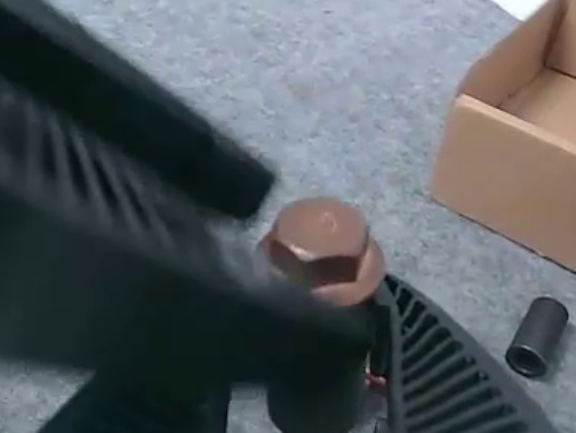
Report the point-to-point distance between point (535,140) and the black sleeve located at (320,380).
22.7 cm
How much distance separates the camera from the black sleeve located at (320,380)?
12.2 cm
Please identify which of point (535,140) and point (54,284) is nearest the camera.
point (54,284)
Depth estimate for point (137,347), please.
8.3 cm
